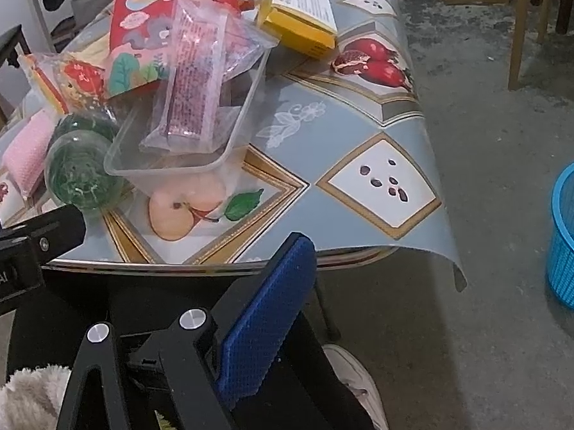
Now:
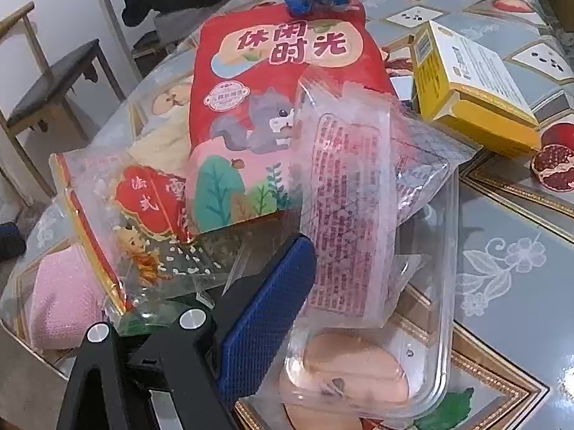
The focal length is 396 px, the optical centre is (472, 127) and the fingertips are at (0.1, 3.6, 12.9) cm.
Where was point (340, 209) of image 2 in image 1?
[190, 66]
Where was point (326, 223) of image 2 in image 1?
[181, 74]
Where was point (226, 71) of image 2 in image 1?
[135, 6]
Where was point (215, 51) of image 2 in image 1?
out of view
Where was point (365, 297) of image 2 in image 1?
[201, 124]
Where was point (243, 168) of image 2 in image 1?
[140, 57]
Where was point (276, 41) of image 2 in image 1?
out of view
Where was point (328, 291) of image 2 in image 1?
[180, 123]
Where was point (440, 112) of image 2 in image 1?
[263, 21]
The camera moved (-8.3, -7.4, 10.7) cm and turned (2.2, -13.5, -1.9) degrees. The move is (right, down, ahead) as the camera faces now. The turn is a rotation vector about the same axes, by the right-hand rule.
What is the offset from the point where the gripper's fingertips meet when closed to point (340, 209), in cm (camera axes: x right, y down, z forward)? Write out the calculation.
Same point in image 1: (190, 66)
Lens distortion: too large to triangulate
Depth ≈ 16.3 cm
Right of the camera ≈ -5.7 cm
Down from the camera ≈ 3.6 cm
From the fingertips = (right, down, depth) - fingertips = (-5.7, 3.6, 16.3) - (0.1, 3.6, 12.9) = (-5.8, 0.0, 3.4) cm
Would the fingertips close on that exact spot? no
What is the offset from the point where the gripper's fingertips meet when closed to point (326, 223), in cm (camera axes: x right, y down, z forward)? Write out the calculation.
Same point in image 1: (181, 74)
Lens distortion: too large to triangulate
Depth ≈ 16.0 cm
Right of the camera ≈ -6.3 cm
Down from the camera ≈ 4.2 cm
From the fingertips = (right, down, depth) - fingertips = (-6.3, 4.2, 16.0) - (0.1, 3.6, 12.9) = (-6.4, 0.6, 3.1) cm
Would the fingertips close on that exact spot? no
